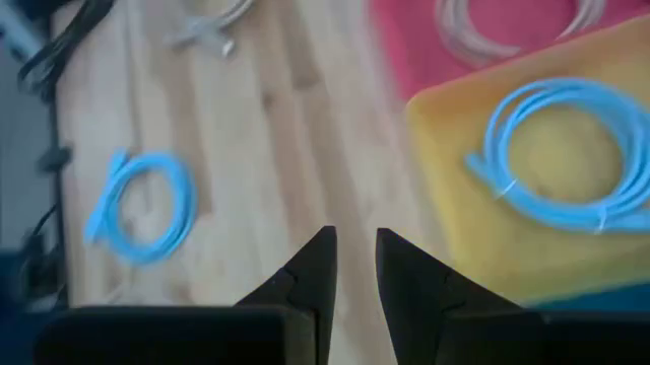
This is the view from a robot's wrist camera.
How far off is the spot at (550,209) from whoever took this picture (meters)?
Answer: Depth: 0.285 m.
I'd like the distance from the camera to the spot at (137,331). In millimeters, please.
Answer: Roughly 36 mm.
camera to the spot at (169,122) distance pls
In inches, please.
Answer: The depth is 17.3 in.
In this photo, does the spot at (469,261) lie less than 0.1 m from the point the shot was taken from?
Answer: No.
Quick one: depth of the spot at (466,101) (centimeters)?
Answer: About 31.5 cm.
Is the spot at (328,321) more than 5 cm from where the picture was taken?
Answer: Yes.
